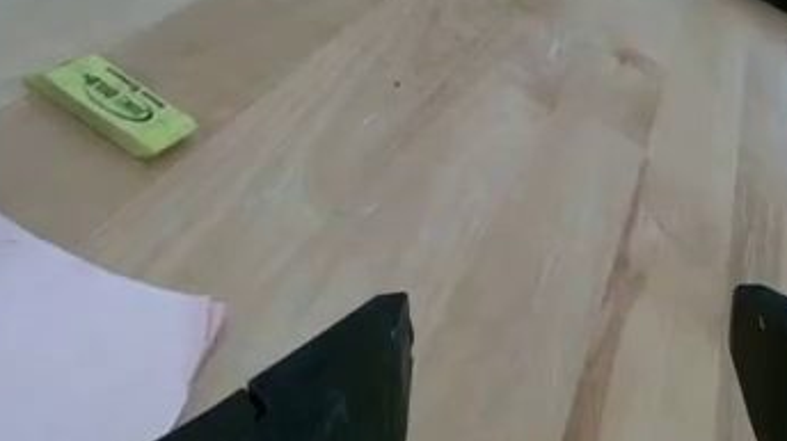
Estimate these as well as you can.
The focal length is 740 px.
**Question:** Is the small yellow eraser at 88,85 within a radius of 40 centimetres around the gripper fingertips? Answer yes or no.
**Answer:** yes

